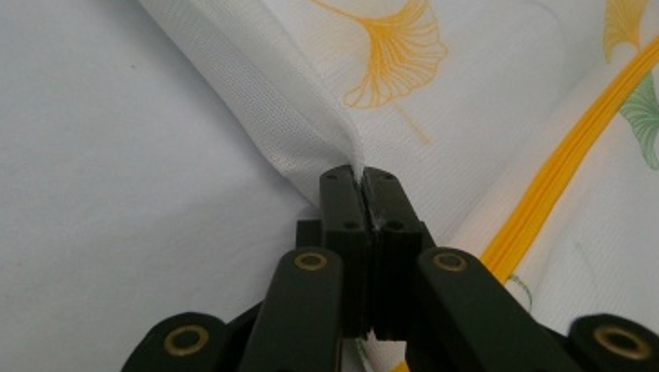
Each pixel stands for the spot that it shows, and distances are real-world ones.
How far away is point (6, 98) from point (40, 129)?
1.1 centimetres

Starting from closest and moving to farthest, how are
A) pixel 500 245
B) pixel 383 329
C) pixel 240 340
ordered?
1. pixel 240 340
2. pixel 383 329
3. pixel 500 245

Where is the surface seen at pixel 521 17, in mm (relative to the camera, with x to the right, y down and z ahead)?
(82, -72, 171)

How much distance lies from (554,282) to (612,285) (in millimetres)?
29

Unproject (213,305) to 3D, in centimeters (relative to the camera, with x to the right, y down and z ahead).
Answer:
(-3.0, 3.1, 10.0)

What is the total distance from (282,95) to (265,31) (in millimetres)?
16

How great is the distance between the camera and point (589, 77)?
0.582ft

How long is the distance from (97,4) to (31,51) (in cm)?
2.2

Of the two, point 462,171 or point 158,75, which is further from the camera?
point 462,171

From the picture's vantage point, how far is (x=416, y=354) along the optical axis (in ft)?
0.25

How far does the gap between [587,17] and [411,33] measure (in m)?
0.10

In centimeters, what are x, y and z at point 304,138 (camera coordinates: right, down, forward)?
(-0.7, -1.2, 10.2)

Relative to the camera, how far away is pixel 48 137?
94 mm

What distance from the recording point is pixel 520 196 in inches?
5.75

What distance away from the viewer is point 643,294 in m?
0.16

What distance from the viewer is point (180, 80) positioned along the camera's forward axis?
9.7 cm

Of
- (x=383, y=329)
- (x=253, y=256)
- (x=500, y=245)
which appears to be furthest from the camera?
(x=500, y=245)

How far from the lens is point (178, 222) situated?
0.10 meters

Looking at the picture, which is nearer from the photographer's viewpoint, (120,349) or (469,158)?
(120,349)

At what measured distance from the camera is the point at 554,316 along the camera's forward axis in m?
0.14

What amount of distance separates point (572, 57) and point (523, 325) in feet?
0.53

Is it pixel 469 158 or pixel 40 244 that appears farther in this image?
pixel 469 158

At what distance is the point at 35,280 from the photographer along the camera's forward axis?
86 millimetres
